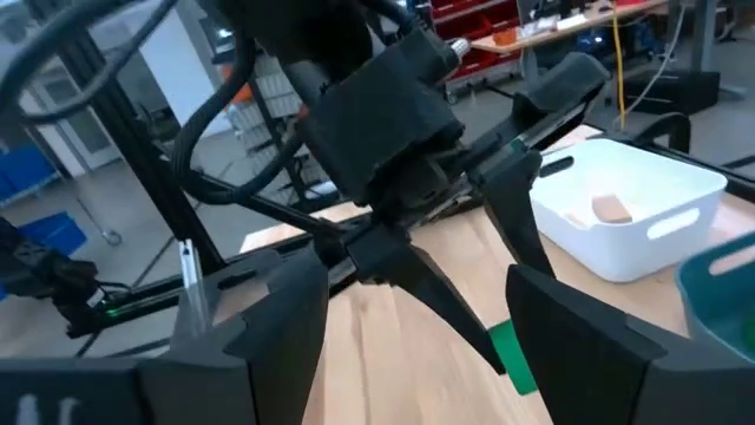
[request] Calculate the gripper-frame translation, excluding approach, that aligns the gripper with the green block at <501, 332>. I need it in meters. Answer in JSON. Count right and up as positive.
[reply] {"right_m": 0.043, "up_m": -0.052}
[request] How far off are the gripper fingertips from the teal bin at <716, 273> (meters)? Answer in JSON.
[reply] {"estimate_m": 0.333}
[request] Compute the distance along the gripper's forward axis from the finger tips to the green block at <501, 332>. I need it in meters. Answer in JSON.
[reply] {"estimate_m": 0.043}
